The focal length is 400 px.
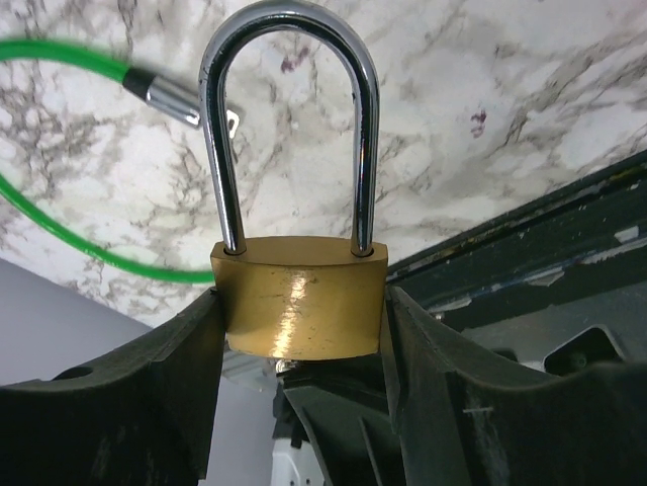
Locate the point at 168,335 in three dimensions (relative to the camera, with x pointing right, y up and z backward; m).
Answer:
(-0.039, -0.022, -0.098)

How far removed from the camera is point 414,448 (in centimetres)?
11.1

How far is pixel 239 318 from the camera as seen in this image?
0.135m

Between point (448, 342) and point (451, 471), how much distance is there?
27 mm

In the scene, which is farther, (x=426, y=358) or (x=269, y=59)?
(x=269, y=59)

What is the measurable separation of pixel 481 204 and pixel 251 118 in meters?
0.200

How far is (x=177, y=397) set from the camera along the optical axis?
0.092 m

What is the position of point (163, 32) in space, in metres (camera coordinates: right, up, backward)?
(-0.108, 0.141, -0.260)

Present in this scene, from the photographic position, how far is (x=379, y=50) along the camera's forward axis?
9.71 inches

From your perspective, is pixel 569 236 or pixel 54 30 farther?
pixel 569 236

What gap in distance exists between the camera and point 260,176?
34.7 centimetres

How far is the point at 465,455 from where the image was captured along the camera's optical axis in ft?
0.240

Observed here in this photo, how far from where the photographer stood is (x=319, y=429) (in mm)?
171

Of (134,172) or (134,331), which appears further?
(134,331)

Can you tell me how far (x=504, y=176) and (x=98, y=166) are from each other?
35.9cm

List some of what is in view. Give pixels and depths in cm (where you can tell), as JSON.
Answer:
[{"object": "green cord", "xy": [71, 51]}, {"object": "padlock", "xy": [300, 309], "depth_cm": 12.9}]

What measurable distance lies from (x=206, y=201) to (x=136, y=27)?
16.0cm

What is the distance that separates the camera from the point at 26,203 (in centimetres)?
42.8
